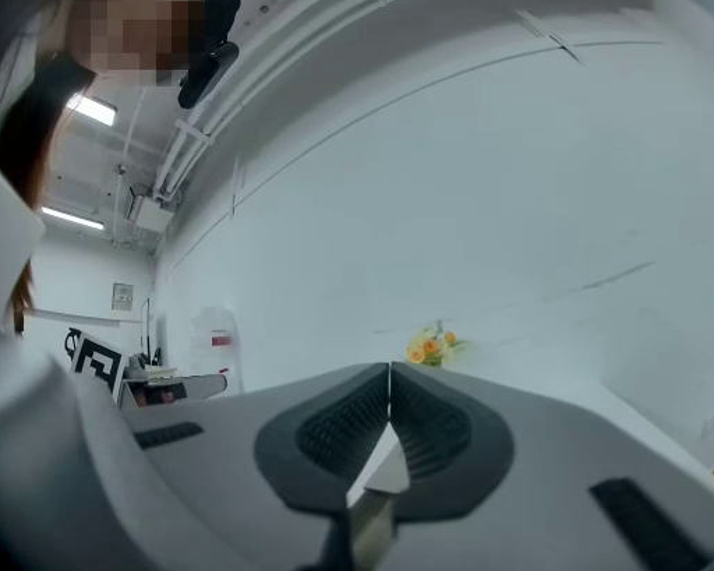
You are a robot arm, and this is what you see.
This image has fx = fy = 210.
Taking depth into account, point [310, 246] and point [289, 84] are 46 inches apart.
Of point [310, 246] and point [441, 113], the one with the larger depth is point [310, 246].
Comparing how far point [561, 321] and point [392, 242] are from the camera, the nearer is point [561, 321].
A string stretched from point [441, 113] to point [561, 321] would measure 25 inches.
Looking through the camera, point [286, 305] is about 32 inches away.
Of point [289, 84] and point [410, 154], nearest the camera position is point [410, 154].
